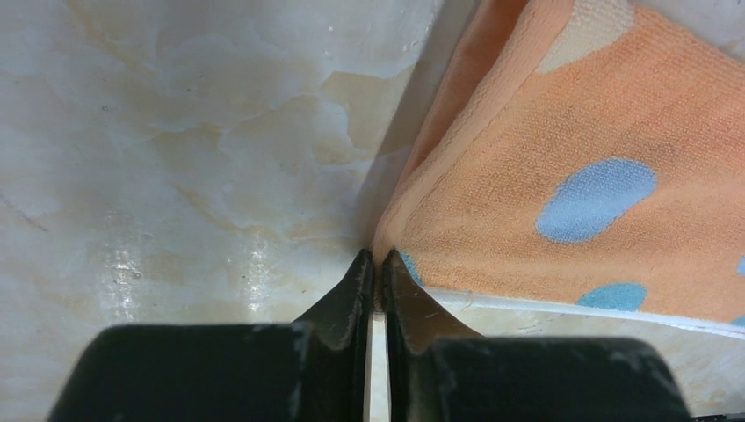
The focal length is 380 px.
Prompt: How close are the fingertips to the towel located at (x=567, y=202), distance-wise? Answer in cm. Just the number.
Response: 7.9

